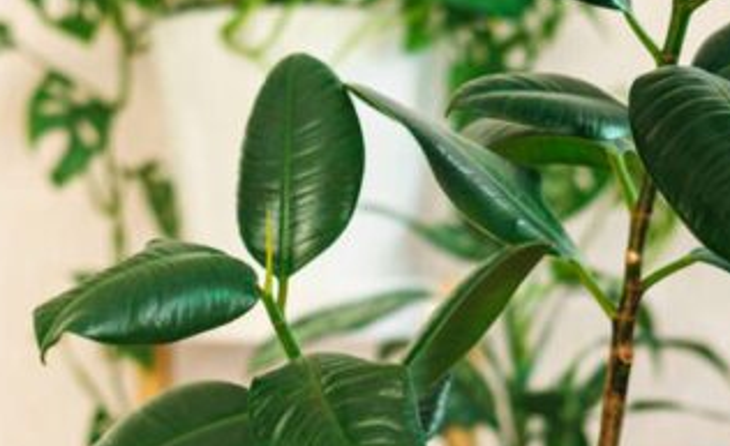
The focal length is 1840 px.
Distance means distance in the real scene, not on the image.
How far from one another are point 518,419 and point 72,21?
0.56 meters

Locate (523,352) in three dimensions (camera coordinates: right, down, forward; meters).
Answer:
(0.14, 0.11, 1.61)

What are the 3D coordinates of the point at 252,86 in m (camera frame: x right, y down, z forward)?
(-0.10, -0.12, 1.65)

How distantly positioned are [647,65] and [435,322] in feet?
3.70

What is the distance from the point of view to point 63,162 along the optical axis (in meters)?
1.77

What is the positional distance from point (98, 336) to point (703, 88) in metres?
0.25

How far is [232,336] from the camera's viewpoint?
170cm

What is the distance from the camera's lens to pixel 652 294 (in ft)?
6.14

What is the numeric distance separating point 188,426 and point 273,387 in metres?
0.05

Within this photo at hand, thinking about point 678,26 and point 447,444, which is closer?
point 678,26

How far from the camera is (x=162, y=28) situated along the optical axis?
170cm

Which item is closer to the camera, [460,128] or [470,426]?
[460,128]

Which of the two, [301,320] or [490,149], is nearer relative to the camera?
[490,149]

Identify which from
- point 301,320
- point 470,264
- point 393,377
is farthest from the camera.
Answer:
point 470,264

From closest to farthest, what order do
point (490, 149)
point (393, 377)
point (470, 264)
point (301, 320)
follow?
1. point (393, 377)
2. point (490, 149)
3. point (301, 320)
4. point (470, 264)

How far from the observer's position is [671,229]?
5.16 ft

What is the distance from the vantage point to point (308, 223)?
2.52 feet

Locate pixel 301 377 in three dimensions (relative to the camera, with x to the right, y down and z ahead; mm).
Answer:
(-25, 61, 723)

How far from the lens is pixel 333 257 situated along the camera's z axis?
5.37ft

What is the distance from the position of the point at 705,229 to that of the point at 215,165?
104 cm

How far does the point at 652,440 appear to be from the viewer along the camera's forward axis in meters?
1.85

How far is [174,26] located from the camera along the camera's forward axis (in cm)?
169

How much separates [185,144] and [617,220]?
0.46 m
